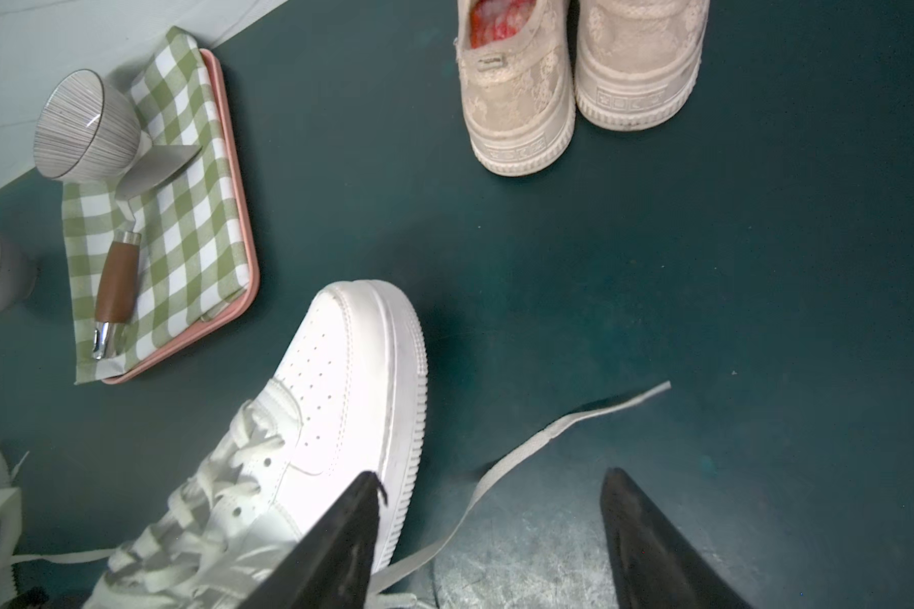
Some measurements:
If a hook dragged the pink tray near column 201, row 328 horizontally until it lined up with the picture's centre, would it move right or left?

Right.

Which half, top or bottom, does the shoe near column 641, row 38 occupy after the frame is given a three-quarter turn anticlockwise?

Bottom.

